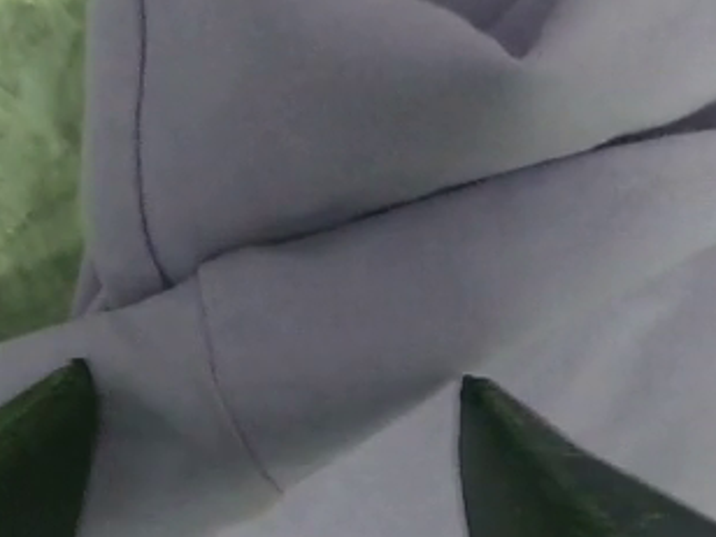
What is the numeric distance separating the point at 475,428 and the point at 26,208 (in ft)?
0.314

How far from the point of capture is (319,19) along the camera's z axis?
130 mm

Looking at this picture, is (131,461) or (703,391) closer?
(131,461)

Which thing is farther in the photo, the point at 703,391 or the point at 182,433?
the point at 703,391

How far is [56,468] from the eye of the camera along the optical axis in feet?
0.413

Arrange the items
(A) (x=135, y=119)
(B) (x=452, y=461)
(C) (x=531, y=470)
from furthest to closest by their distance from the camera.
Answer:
(B) (x=452, y=461) → (A) (x=135, y=119) → (C) (x=531, y=470)

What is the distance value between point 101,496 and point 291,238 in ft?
0.174

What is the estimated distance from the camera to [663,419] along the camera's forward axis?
0.221 metres

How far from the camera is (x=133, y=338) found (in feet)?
0.473

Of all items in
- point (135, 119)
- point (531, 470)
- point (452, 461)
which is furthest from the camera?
point (452, 461)

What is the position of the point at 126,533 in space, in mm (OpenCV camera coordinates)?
(-39, 44, 150)

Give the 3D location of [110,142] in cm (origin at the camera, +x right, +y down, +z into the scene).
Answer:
(-4.0, -2.0, 14.4)

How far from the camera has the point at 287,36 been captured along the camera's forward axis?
131mm

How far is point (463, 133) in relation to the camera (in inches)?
5.64

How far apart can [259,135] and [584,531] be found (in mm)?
78

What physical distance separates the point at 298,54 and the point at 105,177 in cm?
3.9

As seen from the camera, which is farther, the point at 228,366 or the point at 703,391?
the point at 703,391

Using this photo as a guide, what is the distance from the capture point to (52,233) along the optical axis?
0.175m

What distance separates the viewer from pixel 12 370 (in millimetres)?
144

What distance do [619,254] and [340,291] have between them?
0.160 ft

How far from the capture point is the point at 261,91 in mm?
135

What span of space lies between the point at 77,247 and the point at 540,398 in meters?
0.108

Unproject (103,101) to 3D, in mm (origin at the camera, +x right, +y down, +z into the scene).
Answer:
(-40, -26, 142)
